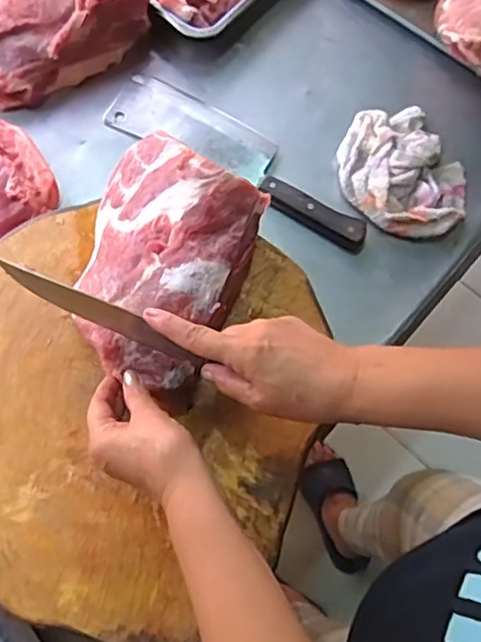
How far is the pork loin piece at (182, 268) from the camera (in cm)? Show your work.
Opposite edges: (205, 158), (108, 373)
Actual size ≈ 22.3 cm
Apparent size = √((205 − 108)² + (373 − 158)²) = 236 px
Focal length ≈ 610 px
Depth = focal length × actual size ÷ apparent size = 610 × 22.3 ÷ 236 = 57.6 cm
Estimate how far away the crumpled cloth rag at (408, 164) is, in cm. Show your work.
Opposite edges: (410, 106), (410, 239)
Actual size ≈ 16.2 cm
Apparent size = 239 − 106 = 133 px
Depth = focal length × actual size ÷ apparent size = 610 × 16.2 ÷ 133 = 74.3 cm
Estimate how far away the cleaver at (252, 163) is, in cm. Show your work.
Opposite edges: (115, 97), (367, 228)
Actual size ≈ 35.4 cm
Apparent size = √((367 − 115)² + (228 − 97)²) = 284 px
Depth = focal length × actual size ÷ apparent size = 610 × 35.4 ÷ 284 = 76.0 cm
